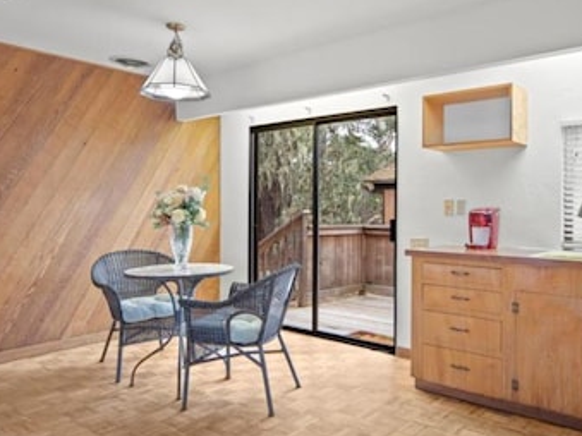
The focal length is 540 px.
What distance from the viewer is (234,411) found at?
10.4 ft

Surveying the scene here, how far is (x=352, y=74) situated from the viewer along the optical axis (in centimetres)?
394

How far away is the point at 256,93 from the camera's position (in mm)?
4572

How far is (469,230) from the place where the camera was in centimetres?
383

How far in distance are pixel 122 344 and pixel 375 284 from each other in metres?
3.31

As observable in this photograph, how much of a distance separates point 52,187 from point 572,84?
12.8 feet

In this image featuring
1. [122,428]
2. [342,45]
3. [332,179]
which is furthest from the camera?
[332,179]

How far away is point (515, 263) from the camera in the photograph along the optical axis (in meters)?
3.22

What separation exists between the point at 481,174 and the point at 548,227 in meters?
0.58

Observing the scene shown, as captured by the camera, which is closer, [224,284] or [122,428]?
[122,428]

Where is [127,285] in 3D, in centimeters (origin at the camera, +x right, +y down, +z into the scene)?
(-129, 53, 415)

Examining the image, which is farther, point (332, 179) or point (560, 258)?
point (332, 179)

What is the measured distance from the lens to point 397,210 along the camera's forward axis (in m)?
4.47

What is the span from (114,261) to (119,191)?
3.03 feet

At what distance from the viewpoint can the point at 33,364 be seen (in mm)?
3980

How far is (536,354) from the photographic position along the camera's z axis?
3.15 meters

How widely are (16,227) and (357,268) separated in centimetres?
358

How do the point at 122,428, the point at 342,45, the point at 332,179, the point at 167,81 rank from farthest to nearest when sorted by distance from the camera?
the point at 332,179, the point at 342,45, the point at 167,81, the point at 122,428

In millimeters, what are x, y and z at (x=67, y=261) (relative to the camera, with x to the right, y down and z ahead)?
(-1892, 368, 4419)

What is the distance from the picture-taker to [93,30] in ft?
12.1

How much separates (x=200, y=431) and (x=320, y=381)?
3.64ft

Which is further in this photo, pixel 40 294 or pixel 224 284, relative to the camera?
pixel 224 284

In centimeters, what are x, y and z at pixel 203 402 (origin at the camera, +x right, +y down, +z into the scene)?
(-55, 113, 329)
